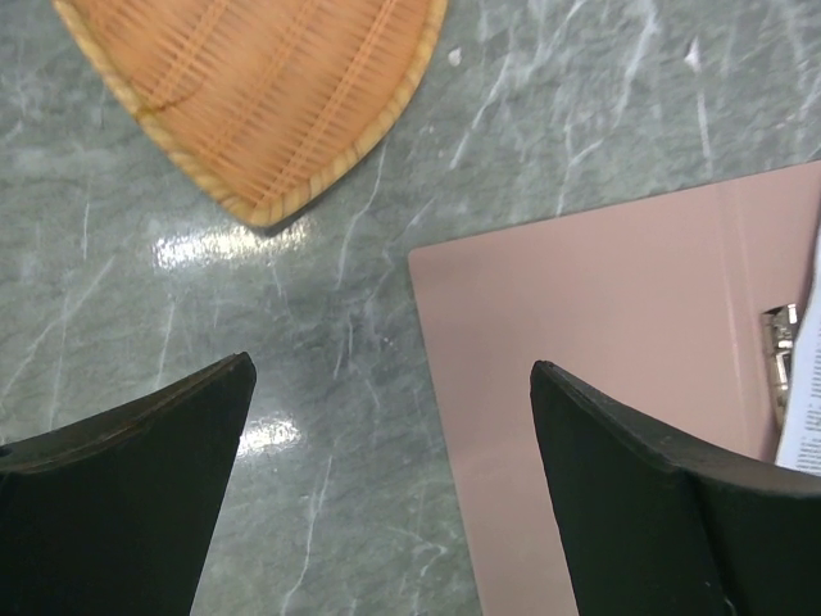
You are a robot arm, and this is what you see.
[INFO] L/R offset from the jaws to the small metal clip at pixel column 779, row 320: Right by 0.291 meters
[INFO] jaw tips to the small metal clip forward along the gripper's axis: 0.162 meters
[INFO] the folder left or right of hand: Right
